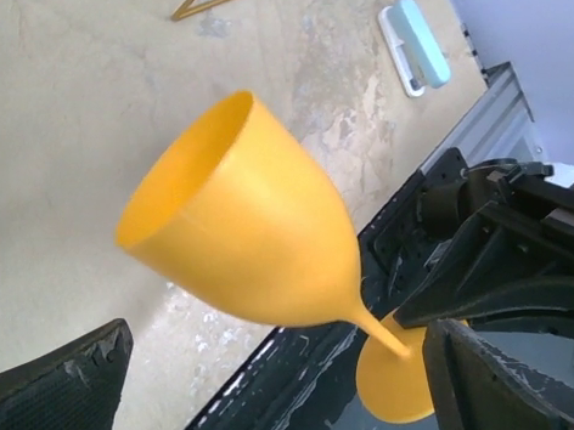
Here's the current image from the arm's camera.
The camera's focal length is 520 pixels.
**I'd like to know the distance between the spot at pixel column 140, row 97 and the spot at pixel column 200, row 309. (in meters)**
0.177 m or so.

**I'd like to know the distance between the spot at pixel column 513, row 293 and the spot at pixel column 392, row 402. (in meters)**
0.086 m or so.

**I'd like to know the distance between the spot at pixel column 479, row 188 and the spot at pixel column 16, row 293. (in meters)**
0.404 m or so.

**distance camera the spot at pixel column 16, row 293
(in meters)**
Depth: 0.361 m.

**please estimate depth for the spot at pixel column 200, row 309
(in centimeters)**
43.8 cm or so.

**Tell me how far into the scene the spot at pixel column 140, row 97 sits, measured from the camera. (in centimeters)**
42.7 cm from the camera.

